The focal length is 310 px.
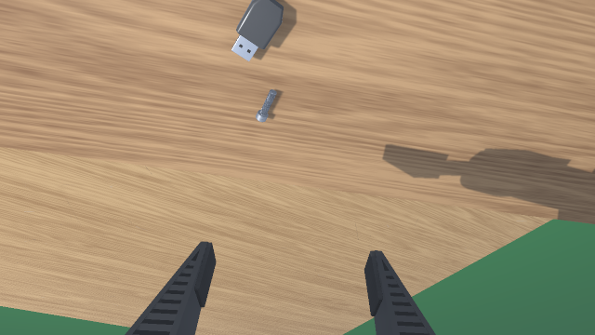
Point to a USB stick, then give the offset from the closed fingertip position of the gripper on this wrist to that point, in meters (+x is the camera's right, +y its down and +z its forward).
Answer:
[257,27], offset (-0.019, -0.114, 0.036)

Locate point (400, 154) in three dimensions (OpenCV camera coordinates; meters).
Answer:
(0.081, -0.010, 0.249)

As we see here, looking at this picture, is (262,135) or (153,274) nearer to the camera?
(262,135)

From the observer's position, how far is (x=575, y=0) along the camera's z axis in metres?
0.171

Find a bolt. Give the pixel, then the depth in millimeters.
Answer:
(266, 106), 211 millimeters

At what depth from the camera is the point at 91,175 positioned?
26.8 cm

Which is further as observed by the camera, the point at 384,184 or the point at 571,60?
the point at 384,184

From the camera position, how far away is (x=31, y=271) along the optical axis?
384mm

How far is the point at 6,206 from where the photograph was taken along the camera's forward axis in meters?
0.296

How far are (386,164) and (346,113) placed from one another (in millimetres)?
62

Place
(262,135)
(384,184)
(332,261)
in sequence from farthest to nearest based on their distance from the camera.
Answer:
(332,261)
(384,184)
(262,135)

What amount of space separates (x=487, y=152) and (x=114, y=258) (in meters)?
0.396

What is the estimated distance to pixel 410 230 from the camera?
1.061ft

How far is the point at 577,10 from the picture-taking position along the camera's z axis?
174 millimetres

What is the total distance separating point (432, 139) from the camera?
0.238 meters

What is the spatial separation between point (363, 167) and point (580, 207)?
0.714 feet

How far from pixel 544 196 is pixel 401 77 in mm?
195

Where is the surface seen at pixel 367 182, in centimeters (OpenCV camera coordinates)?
(6.1, 1.3, 27.1)

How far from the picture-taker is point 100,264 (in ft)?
1.223
